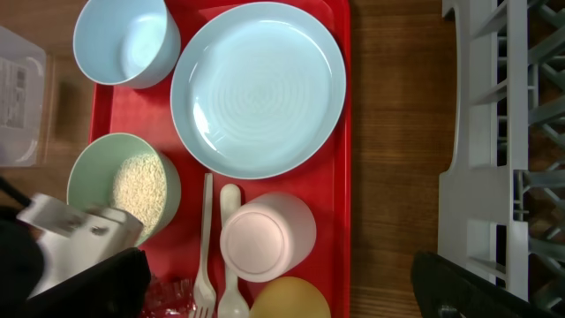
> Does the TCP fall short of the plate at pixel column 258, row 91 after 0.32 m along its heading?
No.
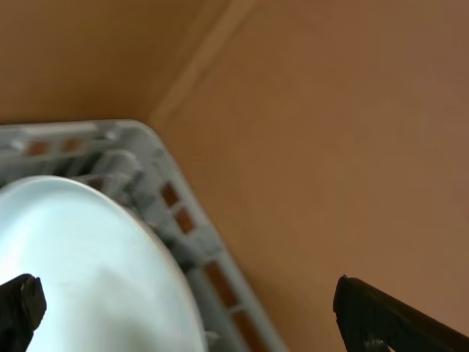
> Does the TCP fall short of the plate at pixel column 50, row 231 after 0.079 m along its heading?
Yes.
